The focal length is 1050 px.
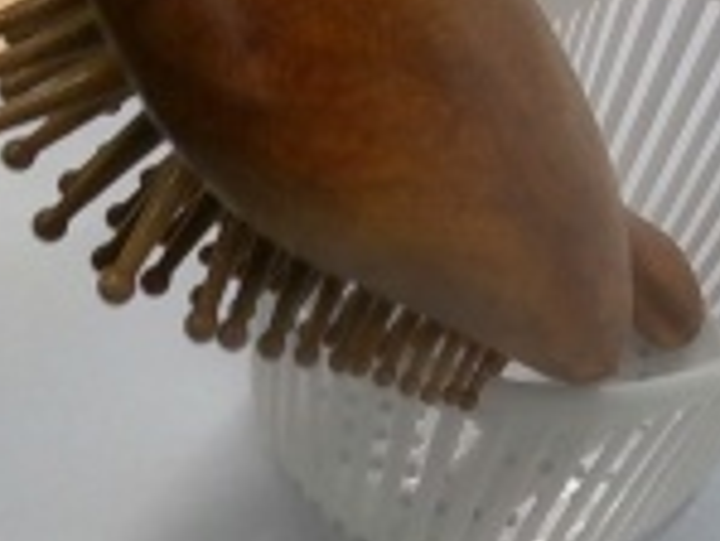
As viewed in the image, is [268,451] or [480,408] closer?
[480,408]

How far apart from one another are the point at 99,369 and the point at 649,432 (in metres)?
0.141

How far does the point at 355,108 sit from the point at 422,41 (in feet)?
0.037

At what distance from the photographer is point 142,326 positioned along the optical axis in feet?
0.884

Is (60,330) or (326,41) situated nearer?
(326,41)

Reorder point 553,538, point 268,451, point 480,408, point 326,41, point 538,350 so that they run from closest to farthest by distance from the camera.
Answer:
point 326,41 → point 538,350 → point 480,408 → point 553,538 → point 268,451

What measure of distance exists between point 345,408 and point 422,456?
17 mm

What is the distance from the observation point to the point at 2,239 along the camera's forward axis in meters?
0.282

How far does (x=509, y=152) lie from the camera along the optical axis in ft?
0.338

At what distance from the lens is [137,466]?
244 mm

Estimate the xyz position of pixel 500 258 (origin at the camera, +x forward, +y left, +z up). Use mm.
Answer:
(105, -14, 1)

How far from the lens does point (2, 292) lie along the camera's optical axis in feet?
0.889

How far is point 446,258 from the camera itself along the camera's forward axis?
97 mm

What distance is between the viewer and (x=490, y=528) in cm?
20.5

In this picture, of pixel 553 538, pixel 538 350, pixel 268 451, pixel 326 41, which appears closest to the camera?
pixel 326 41

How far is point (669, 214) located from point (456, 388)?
0.482 ft

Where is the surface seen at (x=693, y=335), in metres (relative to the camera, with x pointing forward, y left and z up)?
(0.255, -0.082, -0.016)

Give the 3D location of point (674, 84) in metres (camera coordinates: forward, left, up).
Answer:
(0.261, -0.077, 0.045)

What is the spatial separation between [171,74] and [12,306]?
0.212 m

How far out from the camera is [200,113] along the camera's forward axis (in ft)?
0.241

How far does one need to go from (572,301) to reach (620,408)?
40 millimetres

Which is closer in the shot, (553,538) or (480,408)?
(480,408)

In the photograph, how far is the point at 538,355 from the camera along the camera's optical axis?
0.133 metres
